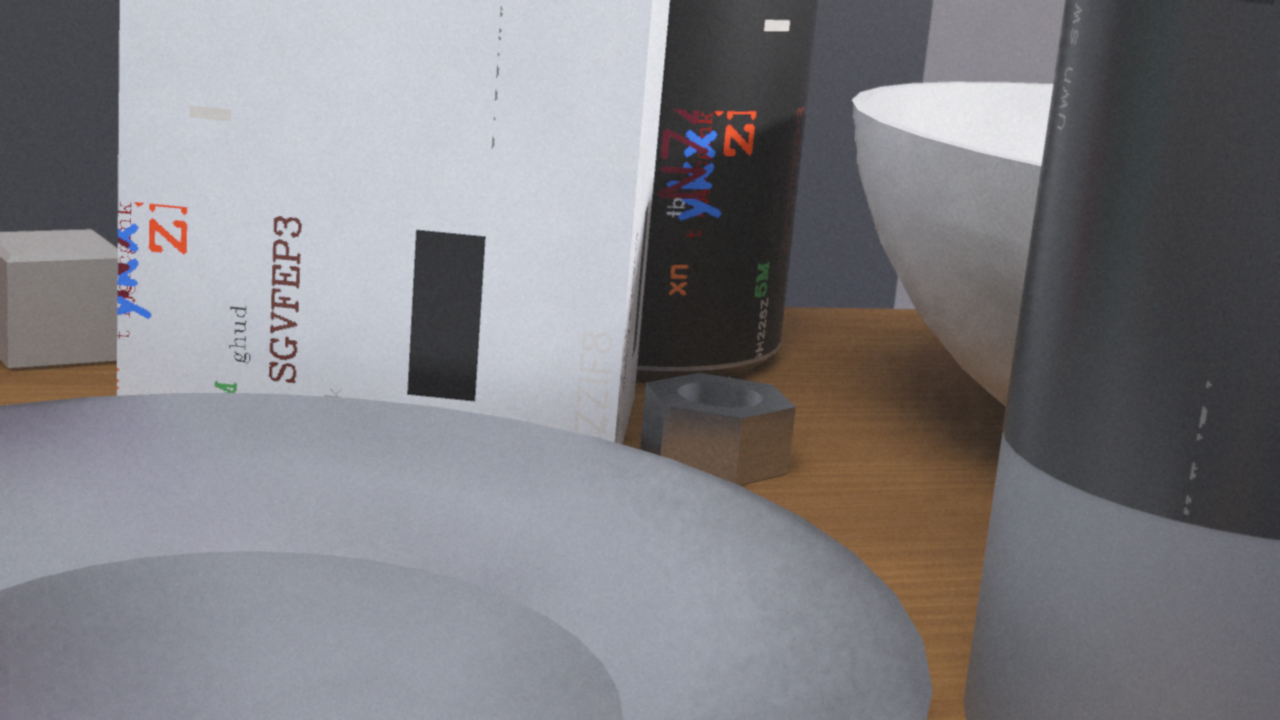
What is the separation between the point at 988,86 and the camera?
0.421m

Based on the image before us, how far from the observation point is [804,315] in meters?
0.465

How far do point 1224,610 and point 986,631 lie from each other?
3.7cm

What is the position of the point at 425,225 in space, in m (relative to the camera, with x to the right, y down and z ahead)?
(-0.037, -0.023, 0.303)

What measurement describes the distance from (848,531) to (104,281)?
0.163m

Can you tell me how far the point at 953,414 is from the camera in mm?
385

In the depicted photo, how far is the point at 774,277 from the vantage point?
39.6 centimetres

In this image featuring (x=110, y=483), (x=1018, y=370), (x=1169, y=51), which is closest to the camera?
(x=1169, y=51)

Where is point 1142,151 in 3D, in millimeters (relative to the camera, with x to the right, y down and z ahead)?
(58, -24, 200)

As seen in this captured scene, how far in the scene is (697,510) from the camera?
265 millimetres

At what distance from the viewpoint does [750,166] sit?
0.379 m

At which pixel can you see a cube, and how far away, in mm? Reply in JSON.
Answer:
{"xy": [57, 300], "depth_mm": 355}

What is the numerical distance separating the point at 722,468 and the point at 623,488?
0.177 ft

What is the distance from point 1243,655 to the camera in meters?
0.204

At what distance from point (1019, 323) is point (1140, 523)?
34mm

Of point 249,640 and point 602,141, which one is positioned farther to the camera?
point 602,141

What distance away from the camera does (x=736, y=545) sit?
0.834 ft
